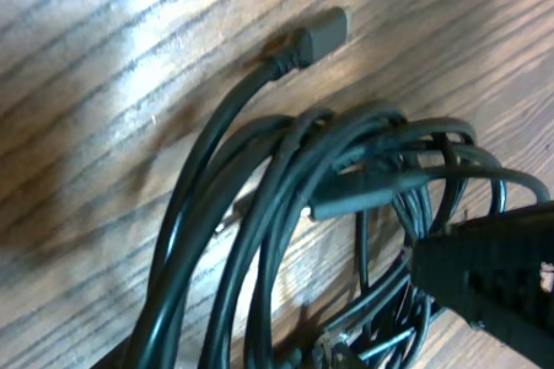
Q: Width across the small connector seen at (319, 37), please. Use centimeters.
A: 1.1
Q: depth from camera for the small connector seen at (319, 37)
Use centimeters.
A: 11.7
